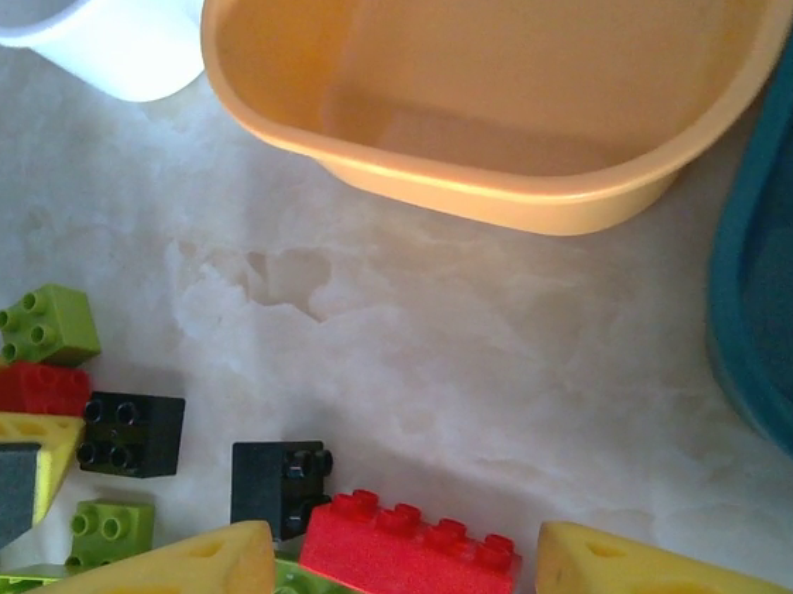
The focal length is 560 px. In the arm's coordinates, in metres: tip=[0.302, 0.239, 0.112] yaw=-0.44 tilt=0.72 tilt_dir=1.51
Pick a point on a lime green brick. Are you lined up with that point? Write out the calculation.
Lime green brick: pixel (50, 326)
Where the gripper would land, going straight down: (497, 503)
Error right in the image ≈ -0.182 m
Error up in the image ≈ 0.070 m
Image right, in the arm's axes = (cos(yaw), sin(yaw)) = (cos(-0.44), sin(-0.44)) = (0.905, -0.426)
Image up, in the arm's axes = (-sin(yaw), cos(yaw)) = (0.426, 0.905)
Move = error right × image right + error up × image up = -0.182 × (0.905, -0.426) + 0.070 × (0.426, 0.905) = (-0.135, 0.141) m
Goal = tip + move = (0.302, 0.239) + (-0.135, 0.141) = (0.167, 0.380) m
Distance to move = √((-0.135)² + 0.141²) = 0.195 m
Lined up (within 0.02 m)? 0.195 ≥ 0.02, so no
